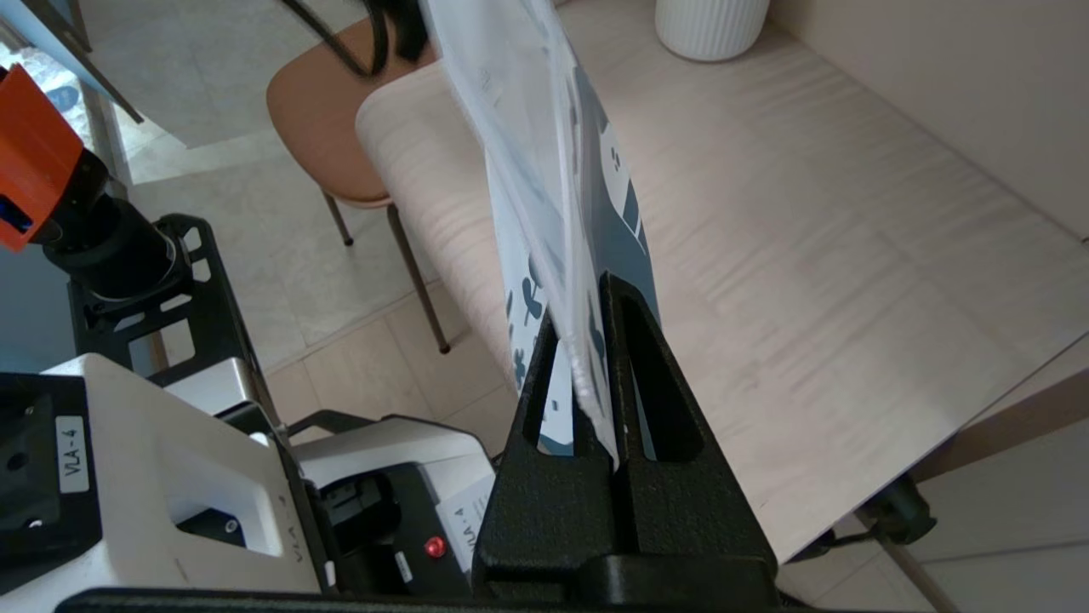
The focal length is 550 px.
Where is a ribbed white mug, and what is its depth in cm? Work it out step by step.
Pixel: (709, 28)
Edges: (657, 30), (760, 30)
Size in the image = 760 - 657 = 103 px
Actual size ~ 8.4 cm
Depth = focal length * actual size / size in the image = 550 * 8.4 / 103 = 44.9 cm
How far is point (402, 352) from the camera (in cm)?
122.8
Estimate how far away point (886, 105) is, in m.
0.42
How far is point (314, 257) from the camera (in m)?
1.39
